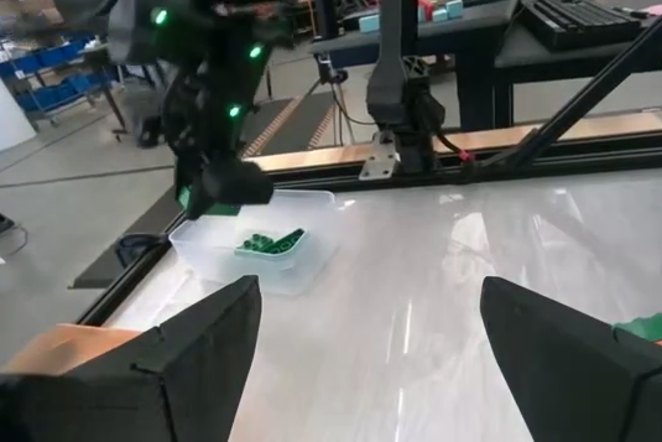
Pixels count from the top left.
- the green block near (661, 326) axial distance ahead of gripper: 14.6 cm
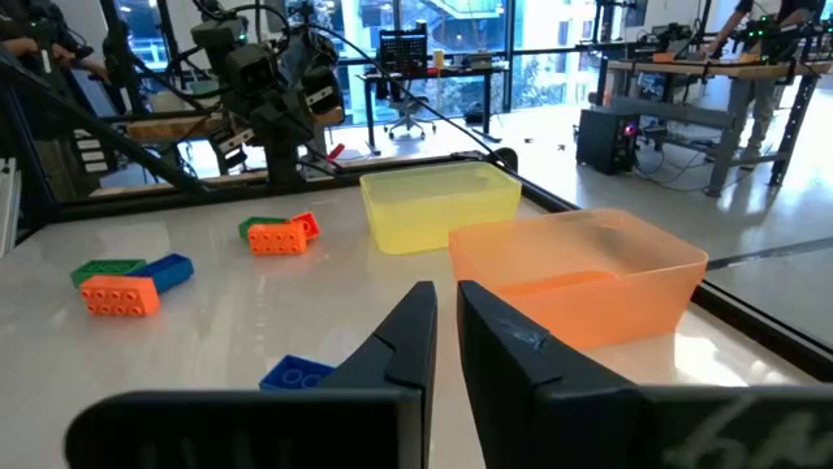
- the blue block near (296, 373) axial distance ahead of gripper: 15.2 cm
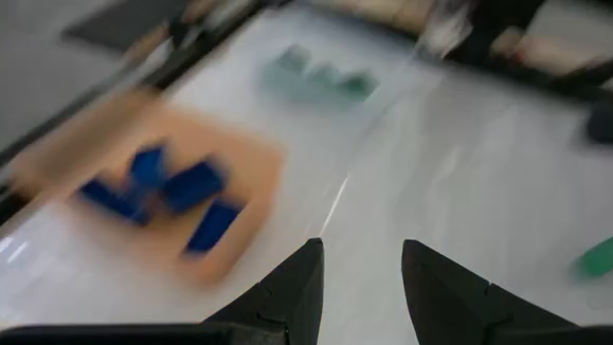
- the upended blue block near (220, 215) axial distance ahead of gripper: 18.3 cm
